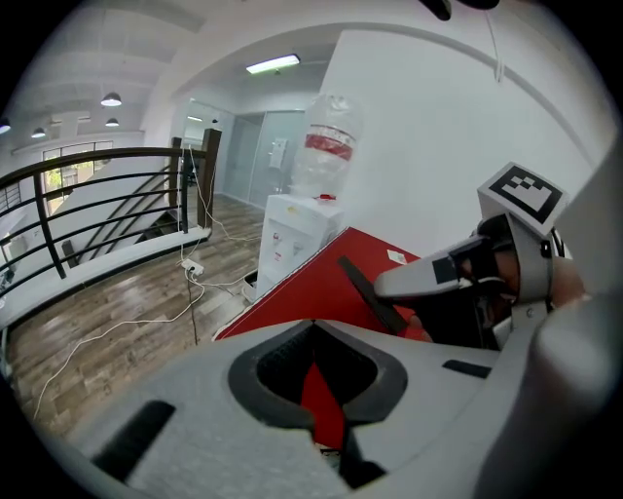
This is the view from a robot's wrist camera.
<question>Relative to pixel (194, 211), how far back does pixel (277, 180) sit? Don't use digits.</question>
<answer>Three feet.</answer>
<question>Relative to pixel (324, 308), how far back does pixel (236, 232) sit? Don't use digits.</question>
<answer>Six feet.</answer>
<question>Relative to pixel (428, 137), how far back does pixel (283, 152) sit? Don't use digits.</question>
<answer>Eight feet.</answer>
